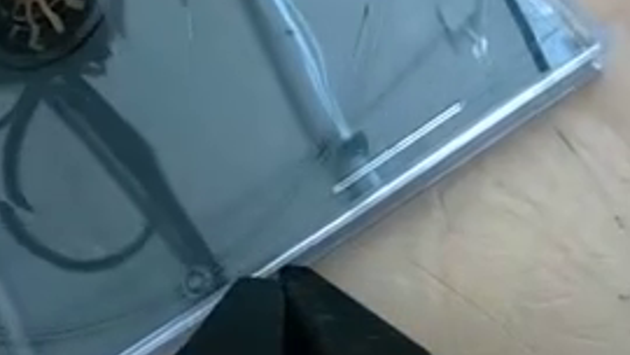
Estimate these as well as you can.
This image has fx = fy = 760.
Estimate the camera's range to the surface at (x=502, y=323). (Unit: millimeters) Depth: 98 mm.
Depth reading at the surface at (x=211, y=8) in millimeters? Around 121 mm.
i need the depth for the surface at (x=29, y=353)
(Unit: millimeters) Somewhere near 113 mm.
